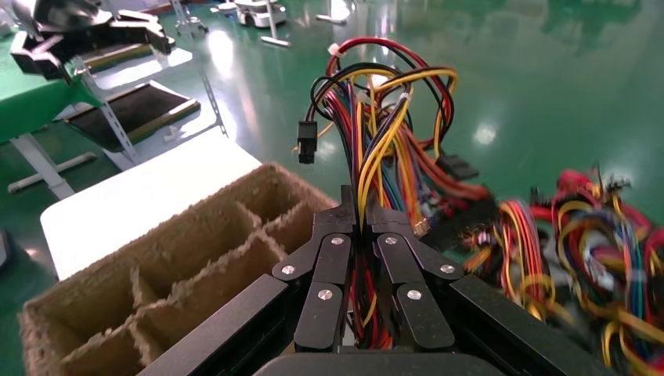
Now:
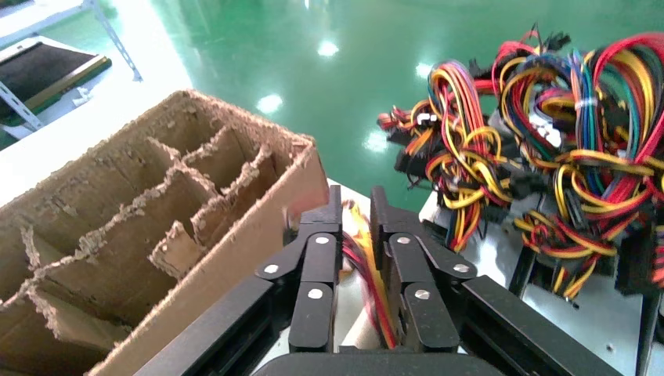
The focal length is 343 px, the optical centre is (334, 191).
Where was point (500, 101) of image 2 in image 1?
[557, 241]
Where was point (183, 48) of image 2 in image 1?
[258, 96]
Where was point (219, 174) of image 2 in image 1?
[291, 244]
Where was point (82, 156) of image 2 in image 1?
[184, 212]
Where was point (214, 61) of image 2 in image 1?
[286, 111]
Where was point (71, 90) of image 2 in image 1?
[164, 127]
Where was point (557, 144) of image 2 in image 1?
[609, 289]
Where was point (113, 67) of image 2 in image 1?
[201, 111]
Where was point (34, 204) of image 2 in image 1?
[144, 248]
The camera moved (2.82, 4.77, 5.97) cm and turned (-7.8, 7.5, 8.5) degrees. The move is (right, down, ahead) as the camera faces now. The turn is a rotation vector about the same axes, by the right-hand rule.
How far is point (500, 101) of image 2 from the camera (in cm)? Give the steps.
In image 1: (557, 241)
Lens distortion: small
Corrected for the turn = (557, 241) rotated by (7.8, -7.5, -8.5) degrees = (498, 164)
Shift in y = 164 - 101 = 63 px
Pixels from centre = 164 - 191 = -27 px
Depth = (focal length * move down - pixels from centre * move ahead) / shift = (343 * 4.77 - (-27) * 5.97) / 63 = (1636.11 - (-161.19)) / 63 = 1797.3 / 63 = 28.5 cm
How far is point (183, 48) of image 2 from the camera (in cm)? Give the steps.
In image 1: (258, 96)
Lens distortion: small
Corrected for the turn = (258, 96) rotated by (7.8, -7.5, -8.5) degrees = (186, 55)
Shift in y = 55 - 48 = 7 px, too small to triangulate
Depth by eye ≈ 284.7 cm
